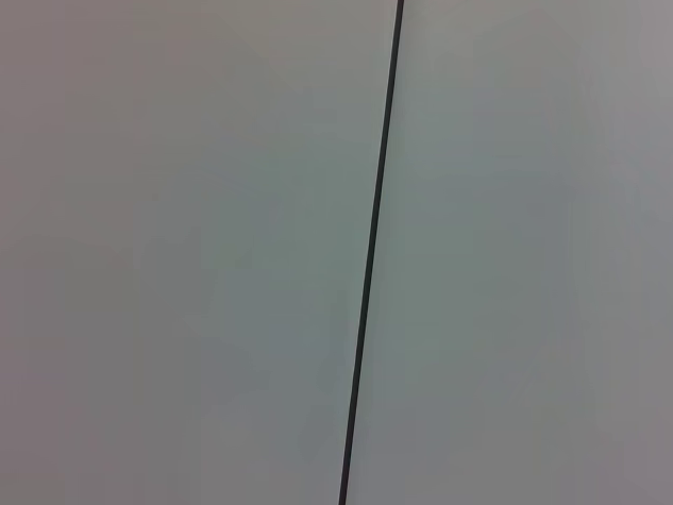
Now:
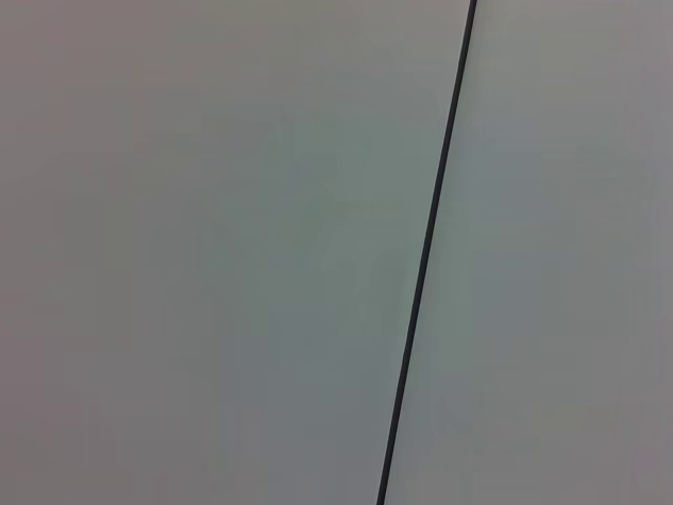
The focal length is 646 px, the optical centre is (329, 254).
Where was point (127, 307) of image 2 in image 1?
[79, 352]
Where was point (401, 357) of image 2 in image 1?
[351, 380]
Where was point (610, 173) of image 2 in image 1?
[530, 195]
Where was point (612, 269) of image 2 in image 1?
[538, 283]
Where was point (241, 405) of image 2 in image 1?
[199, 439]
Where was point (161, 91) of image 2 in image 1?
[102, 140]
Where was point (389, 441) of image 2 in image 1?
[345, 462]
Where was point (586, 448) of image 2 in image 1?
[527, 451]
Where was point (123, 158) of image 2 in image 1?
[69, 206]
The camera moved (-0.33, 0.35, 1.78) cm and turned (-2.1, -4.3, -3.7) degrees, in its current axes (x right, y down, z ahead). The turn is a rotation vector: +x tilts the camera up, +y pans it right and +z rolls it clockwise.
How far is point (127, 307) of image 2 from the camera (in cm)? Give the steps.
In image 1: (79, 352)
Lens distortion: small
Without the rotation = (79, 352) rotated by (2.1, 4.3, 3.7) degrees = (129, 311)
Parallax in y = 311 - 307 = 4 px, too small to triangulate
Depth by eye ≈ 33.3 cm
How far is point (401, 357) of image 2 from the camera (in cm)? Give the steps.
In image 1: (351, 380)
Lens distortion: small
Without the rotation = (351, 380) rotated by (2.1, 4.3, 3.7) degrees = (392, 359)
Parallax in x = 392 - 401 = -9 px, too small to triangulate
Depth by eye ≈ 35.3 cm
